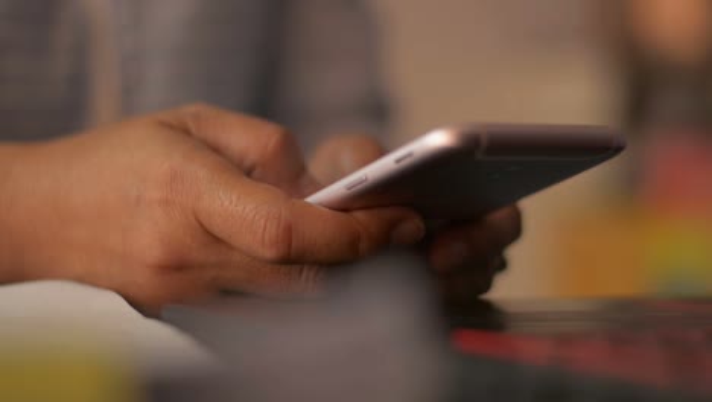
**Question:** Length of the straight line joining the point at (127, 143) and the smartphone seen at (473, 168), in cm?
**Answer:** About 16.3 centimetres.

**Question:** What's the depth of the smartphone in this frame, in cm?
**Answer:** About 44.5 centimetres.

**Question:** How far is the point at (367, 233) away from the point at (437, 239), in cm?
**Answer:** About 9.6 centimetres.

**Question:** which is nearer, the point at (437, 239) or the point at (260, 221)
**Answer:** The point at (260, 221).

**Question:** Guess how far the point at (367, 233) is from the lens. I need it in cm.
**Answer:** About 48.8 centimetres.

